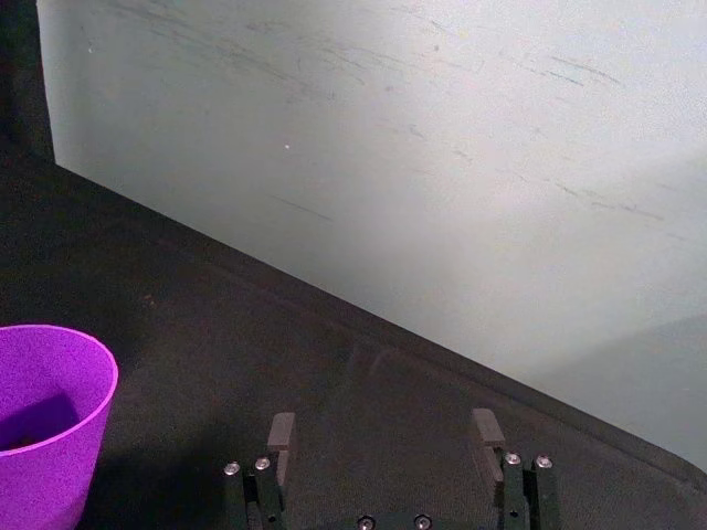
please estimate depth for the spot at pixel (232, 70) approx. 69.7 cm
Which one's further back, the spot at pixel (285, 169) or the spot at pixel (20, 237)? the spot at pixel (285, 169)
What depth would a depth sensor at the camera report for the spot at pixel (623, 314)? approx. 64.1 cm
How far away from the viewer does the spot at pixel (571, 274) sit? approx. 64.4 cm
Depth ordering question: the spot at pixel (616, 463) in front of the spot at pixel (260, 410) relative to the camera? no
